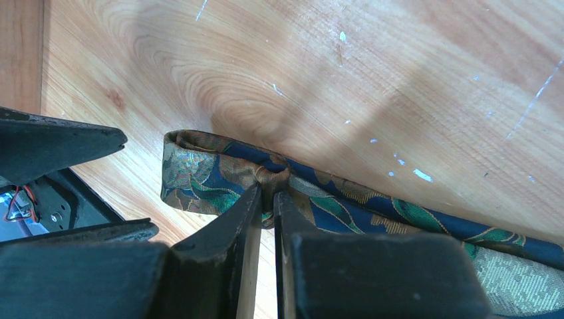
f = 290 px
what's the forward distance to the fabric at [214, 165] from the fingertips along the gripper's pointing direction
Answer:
0.9 cm forward.
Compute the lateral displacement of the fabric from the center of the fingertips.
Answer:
2.7 cm to the left, more or less.
